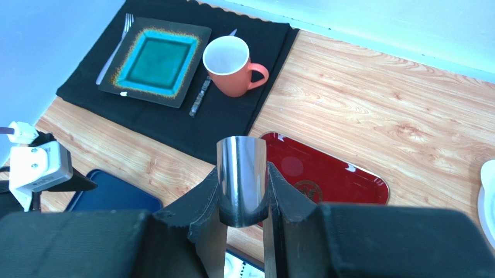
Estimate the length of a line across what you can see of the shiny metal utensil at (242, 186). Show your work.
True size: about 4.0 cm
Endpoints: (241, 136), (243, 227)
Size in pixels = sqrt((243 - 241)^2 + (227 - 136)^2) = 91 px
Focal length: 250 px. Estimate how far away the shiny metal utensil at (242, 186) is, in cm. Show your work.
Distance from the camera = focal length * true size / size in pixels = 250 * 4.0 / 91 = 11.0 cm
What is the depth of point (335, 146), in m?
0.463
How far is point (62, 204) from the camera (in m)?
0.500
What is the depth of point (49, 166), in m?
0.259
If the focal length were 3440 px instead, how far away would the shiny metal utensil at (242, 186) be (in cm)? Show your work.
Distance from the camera = focal length * true size / size in pixels = 3440 * 4.0 / 91 = 151.2 cm
